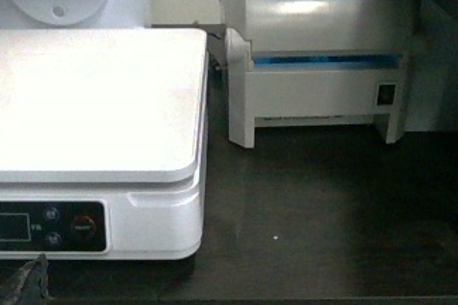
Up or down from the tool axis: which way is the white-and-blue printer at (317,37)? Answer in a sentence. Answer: For pointing at the white-and-blue printer at (317,37), the required vertical shift in the gripper's frame is down.
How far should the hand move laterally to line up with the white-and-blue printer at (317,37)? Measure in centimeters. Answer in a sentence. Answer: For the fingers to line up with the white-and-blue printer at (317,37), the hand should shift 7.0 cm to the right.
